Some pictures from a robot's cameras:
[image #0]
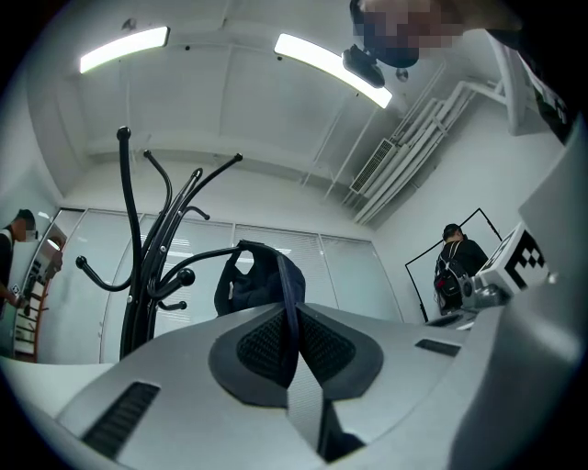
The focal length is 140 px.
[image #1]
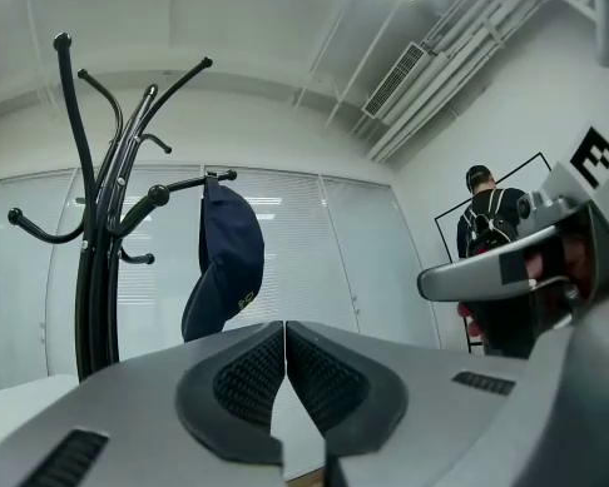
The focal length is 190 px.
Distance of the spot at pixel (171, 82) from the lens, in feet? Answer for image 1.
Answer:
Approx. 4.2 ft
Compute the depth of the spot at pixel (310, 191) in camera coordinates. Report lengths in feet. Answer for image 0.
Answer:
Approx. 7.7 ft
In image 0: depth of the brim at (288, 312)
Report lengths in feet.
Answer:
Approx. 0.3 ft
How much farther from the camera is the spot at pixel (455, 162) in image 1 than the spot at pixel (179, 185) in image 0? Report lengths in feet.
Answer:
0.7 ft
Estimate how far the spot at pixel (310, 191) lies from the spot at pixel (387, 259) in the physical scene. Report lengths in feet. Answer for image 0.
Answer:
Approx. 5.8 ft
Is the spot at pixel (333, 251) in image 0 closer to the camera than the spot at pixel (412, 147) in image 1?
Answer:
Yes
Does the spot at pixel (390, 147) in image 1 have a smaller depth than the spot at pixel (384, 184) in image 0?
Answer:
No
